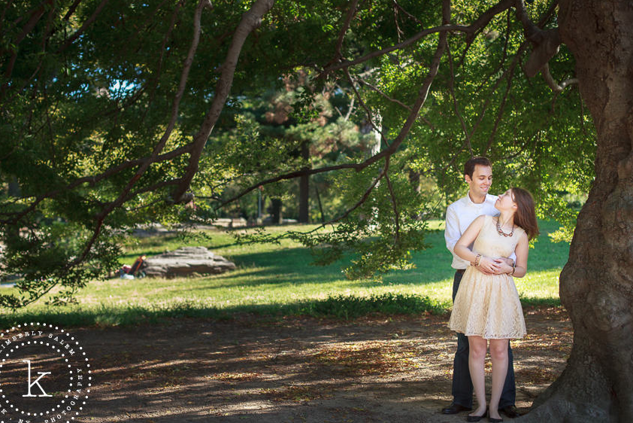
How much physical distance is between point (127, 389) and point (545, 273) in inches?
583

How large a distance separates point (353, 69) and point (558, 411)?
890cm

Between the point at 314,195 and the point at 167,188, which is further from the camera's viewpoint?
the point at 314,195

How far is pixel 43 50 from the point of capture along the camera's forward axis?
677 cm

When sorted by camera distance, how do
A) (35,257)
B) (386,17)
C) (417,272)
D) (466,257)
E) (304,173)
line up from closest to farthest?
(466,257), (304,173), (35,257), (386,17), (417,272)

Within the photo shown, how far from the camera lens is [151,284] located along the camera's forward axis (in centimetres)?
2071

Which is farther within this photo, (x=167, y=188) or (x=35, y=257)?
(x=167, y=188)

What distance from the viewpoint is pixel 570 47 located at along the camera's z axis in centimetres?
570

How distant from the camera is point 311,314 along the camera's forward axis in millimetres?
11618

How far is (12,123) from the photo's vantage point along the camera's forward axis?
8106 millimetres

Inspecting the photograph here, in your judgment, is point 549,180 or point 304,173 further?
point 549,180

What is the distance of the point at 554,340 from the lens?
28.1 feet

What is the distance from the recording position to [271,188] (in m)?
11.5

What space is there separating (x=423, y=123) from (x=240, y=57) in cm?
363

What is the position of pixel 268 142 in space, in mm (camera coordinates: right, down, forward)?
(-1119, -1588, 15355)

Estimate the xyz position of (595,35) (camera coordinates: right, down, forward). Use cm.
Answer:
(226, -142, 538)

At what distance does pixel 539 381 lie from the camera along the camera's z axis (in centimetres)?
623

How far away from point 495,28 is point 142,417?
8566 millimetres

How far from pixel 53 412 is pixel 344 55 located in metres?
7.41

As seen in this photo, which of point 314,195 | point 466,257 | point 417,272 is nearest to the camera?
point 466,257

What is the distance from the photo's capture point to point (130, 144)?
10064 millimetres

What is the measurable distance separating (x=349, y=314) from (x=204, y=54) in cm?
487

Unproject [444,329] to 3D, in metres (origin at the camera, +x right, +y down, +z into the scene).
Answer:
(1.88, 1.72, 9.72)
